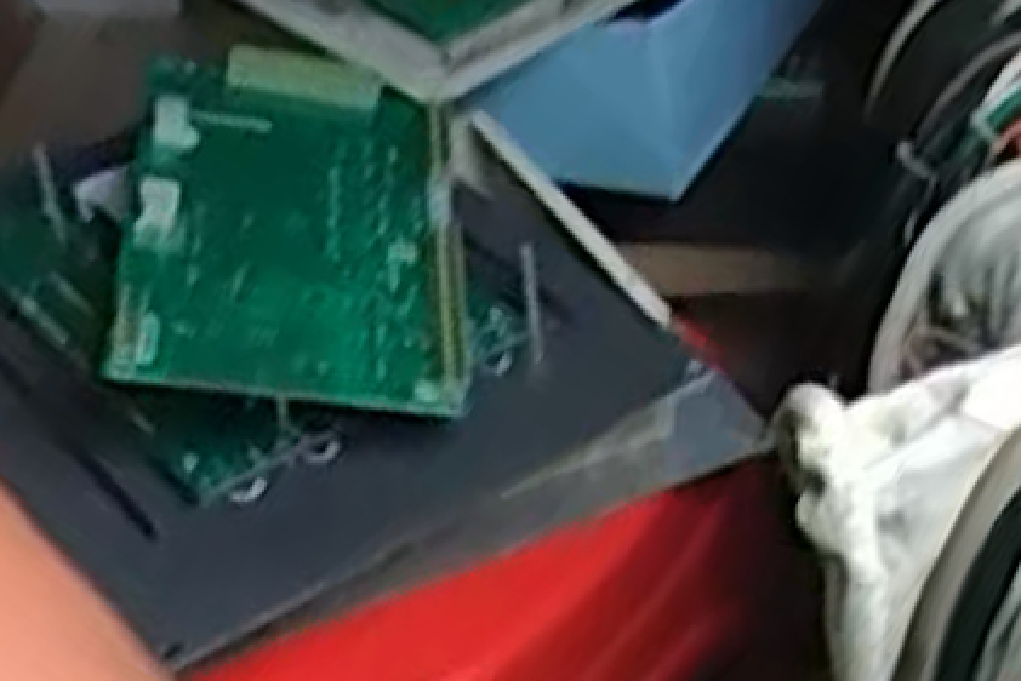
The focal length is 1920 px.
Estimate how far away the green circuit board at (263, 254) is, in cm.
71.7
